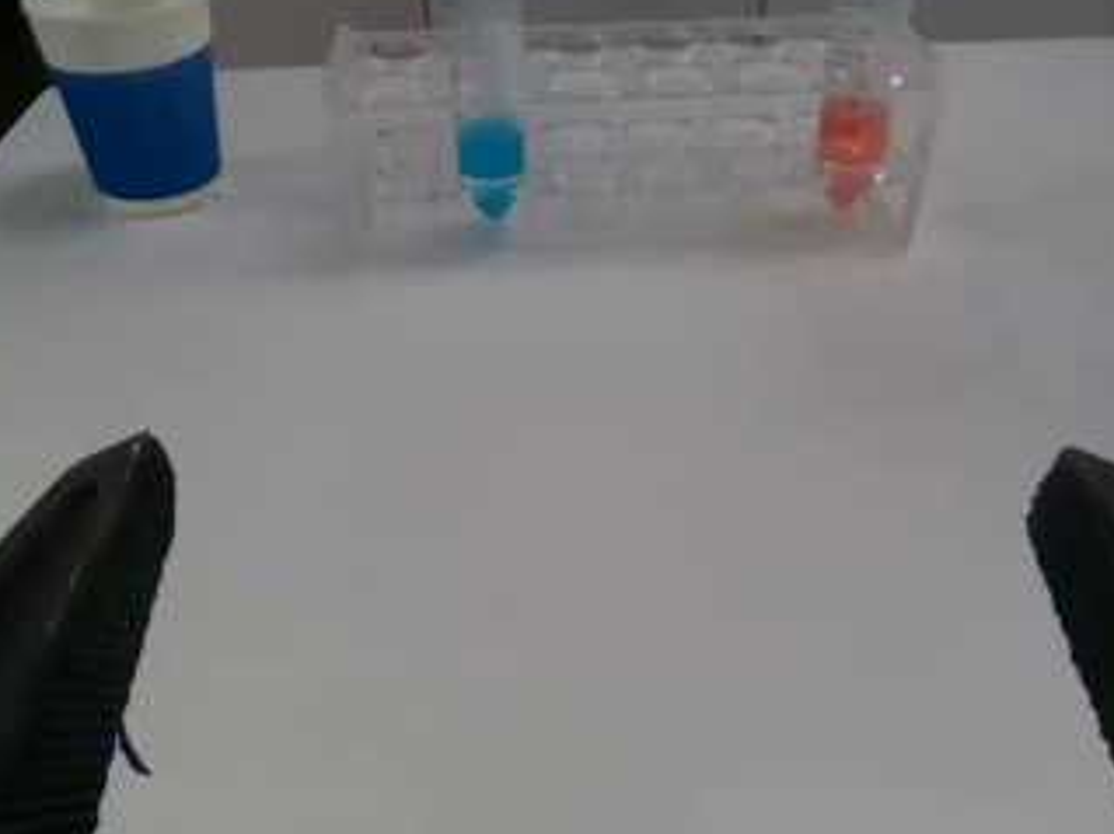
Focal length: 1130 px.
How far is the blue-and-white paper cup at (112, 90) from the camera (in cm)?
47.5
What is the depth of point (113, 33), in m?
0.45
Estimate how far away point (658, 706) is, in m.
0.29
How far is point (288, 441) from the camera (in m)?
0.38
